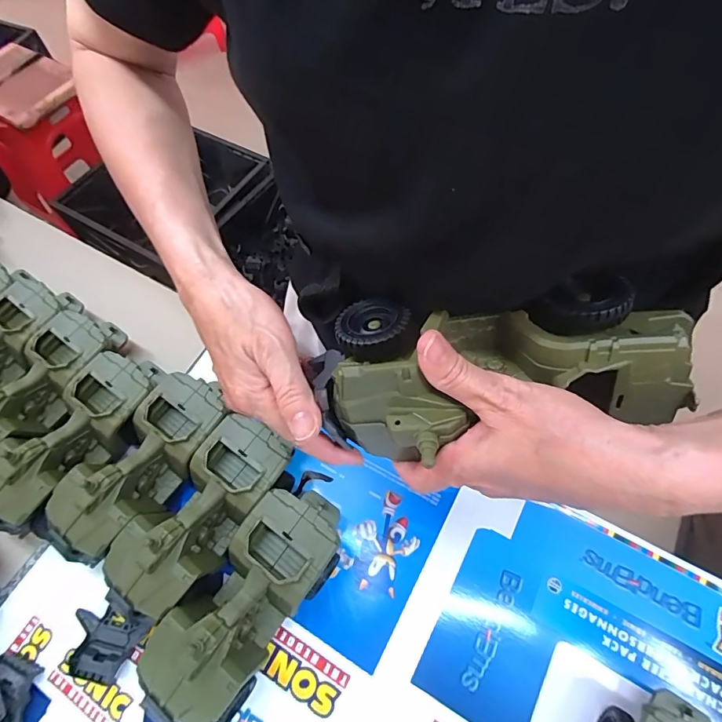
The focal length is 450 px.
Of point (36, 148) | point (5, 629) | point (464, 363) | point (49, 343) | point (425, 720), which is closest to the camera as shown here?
point (464, 363)

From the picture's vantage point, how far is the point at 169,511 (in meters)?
0.44

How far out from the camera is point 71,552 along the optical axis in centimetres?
38.8

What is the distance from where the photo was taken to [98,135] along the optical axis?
0.31 metres

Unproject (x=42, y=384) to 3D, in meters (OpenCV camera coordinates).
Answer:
(-0.332, 0.024, 0.474)

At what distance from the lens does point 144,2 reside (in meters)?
0.24

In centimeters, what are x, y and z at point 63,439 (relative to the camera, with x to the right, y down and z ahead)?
(-28.2, 7.5, 43.2)

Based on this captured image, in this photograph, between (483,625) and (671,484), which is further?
(483,625)

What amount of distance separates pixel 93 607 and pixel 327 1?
491 millimetres

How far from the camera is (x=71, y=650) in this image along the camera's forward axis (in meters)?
0.41

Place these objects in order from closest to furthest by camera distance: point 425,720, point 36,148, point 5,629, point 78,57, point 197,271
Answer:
point 197,271
point 78,57
point 425,720
point 5,629
point 36,148

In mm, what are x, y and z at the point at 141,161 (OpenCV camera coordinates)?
(-144, -131, 298)

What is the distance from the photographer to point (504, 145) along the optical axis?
157mm

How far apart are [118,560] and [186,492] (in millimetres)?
88

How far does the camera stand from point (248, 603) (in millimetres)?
360

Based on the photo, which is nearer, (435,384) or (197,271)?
(435,384)

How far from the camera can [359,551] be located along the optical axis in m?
0.43

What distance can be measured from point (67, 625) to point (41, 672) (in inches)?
1.48

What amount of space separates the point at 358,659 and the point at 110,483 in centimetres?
26.3

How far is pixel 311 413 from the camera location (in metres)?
0.26

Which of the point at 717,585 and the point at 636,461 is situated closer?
the point at 636,461

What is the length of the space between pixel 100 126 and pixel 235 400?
210 millimetres

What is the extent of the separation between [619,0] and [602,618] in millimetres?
444
